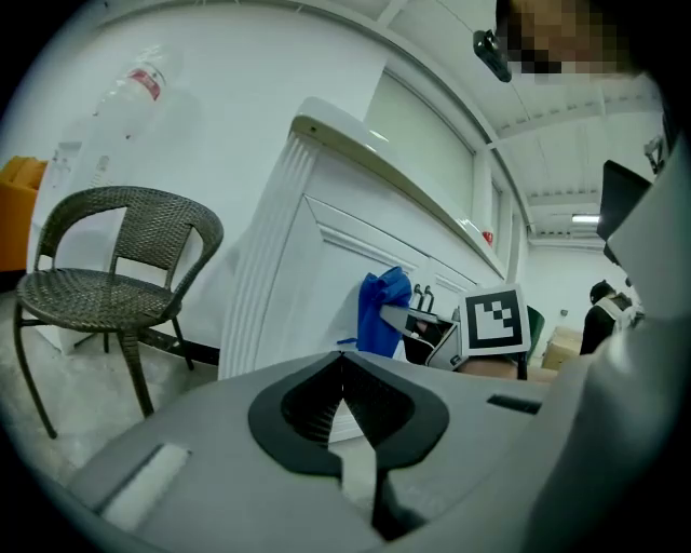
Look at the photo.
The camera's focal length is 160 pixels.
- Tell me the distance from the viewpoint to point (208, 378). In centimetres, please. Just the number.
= 51.2
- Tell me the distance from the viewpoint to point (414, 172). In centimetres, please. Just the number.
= 25.8
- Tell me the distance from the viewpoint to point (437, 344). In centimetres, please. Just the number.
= 17.0
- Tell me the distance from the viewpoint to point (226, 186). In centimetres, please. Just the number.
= 54.9
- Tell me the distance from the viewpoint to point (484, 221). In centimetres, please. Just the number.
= 144.0
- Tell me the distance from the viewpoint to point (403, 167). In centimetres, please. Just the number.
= 24.5
